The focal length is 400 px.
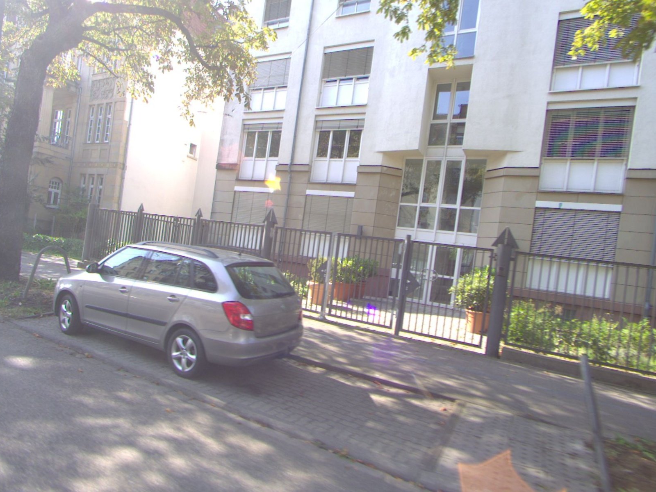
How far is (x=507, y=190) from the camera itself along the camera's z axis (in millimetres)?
13323

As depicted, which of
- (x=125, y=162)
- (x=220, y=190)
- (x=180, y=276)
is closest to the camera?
(x=180, y=276)

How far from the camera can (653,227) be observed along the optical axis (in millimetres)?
11640

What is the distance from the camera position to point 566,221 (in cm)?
1259

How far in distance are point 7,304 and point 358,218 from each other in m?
11.2

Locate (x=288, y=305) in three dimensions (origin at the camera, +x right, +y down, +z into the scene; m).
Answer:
(-0.50, 0.72, 5.10)

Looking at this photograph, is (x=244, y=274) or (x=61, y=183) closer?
(x=244, y=274)

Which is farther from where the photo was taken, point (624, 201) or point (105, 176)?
point (105, 176)

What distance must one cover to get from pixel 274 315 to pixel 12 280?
22.0ft

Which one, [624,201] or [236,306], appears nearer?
[236,306]

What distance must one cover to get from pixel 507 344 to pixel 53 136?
1147 inches

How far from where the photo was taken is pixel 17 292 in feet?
24.3

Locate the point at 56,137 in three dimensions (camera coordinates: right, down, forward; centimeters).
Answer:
(-1748, -675, 2530)

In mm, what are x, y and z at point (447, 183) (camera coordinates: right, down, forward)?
(4772, -2424, 16581)

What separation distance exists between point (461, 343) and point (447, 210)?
32.8ft

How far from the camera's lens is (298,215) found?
1661 centimetres

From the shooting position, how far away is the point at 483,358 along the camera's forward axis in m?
7.42

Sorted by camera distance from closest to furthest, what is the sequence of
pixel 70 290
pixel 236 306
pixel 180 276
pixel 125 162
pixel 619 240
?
1. pixel 236 306
2. pixel 180 276
3. pixel 70 290
4. pixel 619 240
5. pixel 125 162

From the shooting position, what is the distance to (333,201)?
631 inches

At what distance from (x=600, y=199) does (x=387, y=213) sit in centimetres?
647

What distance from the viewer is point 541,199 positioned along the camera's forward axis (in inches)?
508

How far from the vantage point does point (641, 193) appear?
11841 millimetres

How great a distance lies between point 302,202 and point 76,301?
11457mm
